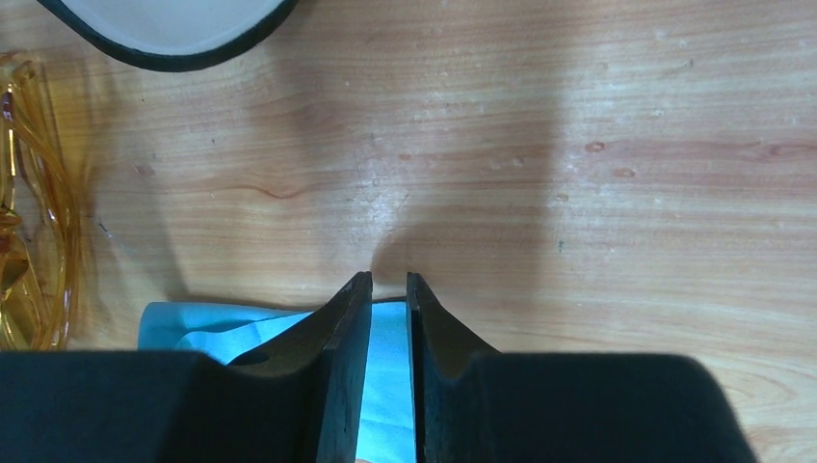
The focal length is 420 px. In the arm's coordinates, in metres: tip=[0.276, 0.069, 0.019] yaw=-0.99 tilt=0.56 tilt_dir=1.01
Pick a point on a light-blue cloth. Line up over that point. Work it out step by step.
Light-blue cloth: pixel (220, 330)
Spot straight below the gripper: (391, 277)
Offset right in the picture ≈ -0.076 m
Offset up in the picture ≈ -0.032 m
Picture right, in the arm's axes = (cos(yaw), sin(yaw)) = (cos(-0.99), sin(-0.99)) = (0.549, -0.836)
Picture up, in the arm's axes = (-sin(yaw), cos(yaw)) = (0.836, 0.549)
Move = offset right * picture right + offset up * picture up = -0.076 * (0.549, -0.836) + (-0.032) * (0.836, 0.549) = (-0.068, 0.046) m
Target = tip + move = (0.276, 0.069) + (-0.068, 0.046) = (0.208, 0.115) m
Length of the move = sqrt((-0.068)^2 + 0.046^2) = 0.082 m
Lined up already (within 0.02 m)? 0.082 >= 0.02, so no
